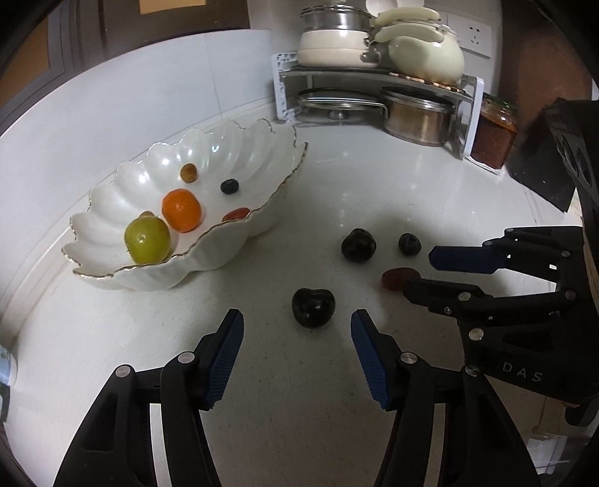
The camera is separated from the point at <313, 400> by 122 millimeters.
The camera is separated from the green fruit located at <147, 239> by 169 millimeters.
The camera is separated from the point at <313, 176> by 290 millimeters.
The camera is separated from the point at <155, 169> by 281 millimeters.
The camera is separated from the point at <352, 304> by 166 millimeters.
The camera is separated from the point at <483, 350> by 62 millimeters.
